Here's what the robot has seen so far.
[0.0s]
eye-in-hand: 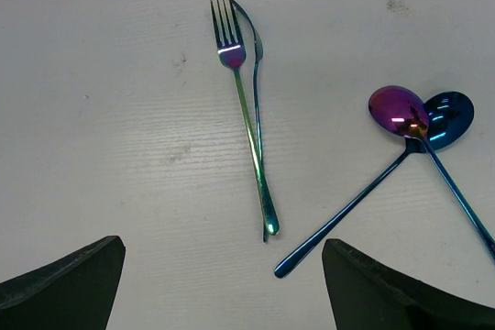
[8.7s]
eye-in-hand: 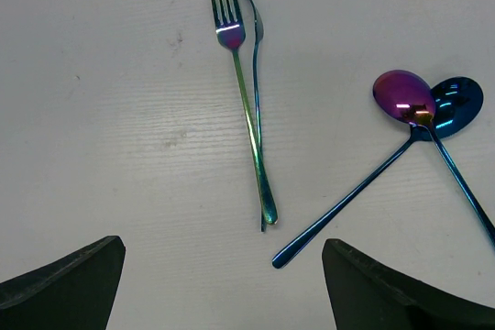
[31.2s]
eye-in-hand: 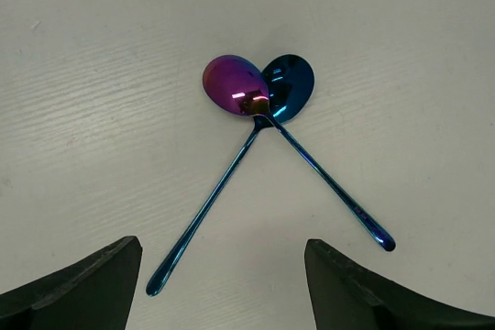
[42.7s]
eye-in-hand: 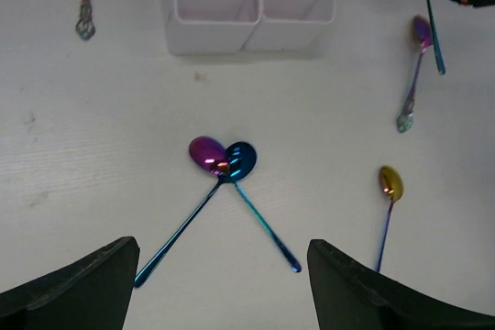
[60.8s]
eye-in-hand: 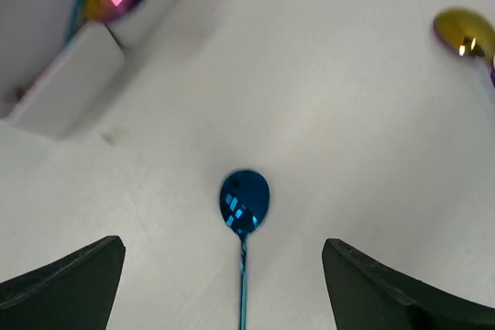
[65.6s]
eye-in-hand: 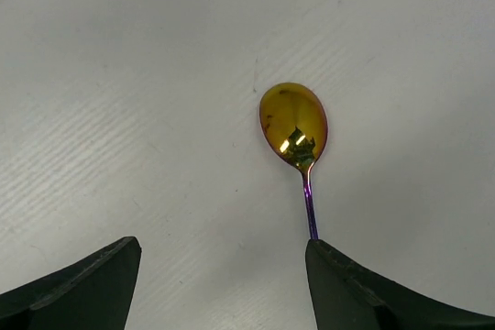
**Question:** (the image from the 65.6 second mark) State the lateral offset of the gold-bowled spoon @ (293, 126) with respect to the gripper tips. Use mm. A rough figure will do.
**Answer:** My estimate is 38 millimetres to the right.

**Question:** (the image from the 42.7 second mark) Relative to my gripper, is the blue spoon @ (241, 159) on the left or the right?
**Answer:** Should be right.

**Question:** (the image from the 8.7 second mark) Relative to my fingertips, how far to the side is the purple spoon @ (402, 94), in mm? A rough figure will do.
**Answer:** Around 134 millimetres to the right.

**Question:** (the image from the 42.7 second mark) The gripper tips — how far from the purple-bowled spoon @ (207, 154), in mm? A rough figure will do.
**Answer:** About 275 millimetres from the purple-bowled spoon @ (207, 154).

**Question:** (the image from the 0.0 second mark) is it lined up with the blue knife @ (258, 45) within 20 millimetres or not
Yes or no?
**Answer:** no

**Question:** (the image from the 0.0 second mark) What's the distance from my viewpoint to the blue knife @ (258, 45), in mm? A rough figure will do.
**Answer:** The blue knife @ (258, 45) sits about 318 millimetres away.

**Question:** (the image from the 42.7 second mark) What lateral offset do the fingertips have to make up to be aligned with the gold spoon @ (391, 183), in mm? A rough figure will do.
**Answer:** 215 millimetres to the right, more or less.

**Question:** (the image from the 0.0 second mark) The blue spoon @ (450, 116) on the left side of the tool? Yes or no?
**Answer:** no

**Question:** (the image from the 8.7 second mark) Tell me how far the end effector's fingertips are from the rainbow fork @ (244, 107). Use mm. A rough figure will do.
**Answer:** It's 180 millimetres.

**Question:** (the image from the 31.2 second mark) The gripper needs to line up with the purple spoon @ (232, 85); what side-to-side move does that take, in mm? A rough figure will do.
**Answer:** Roughly 2 millimetres to the right for the purple spoon @ (232, 85).

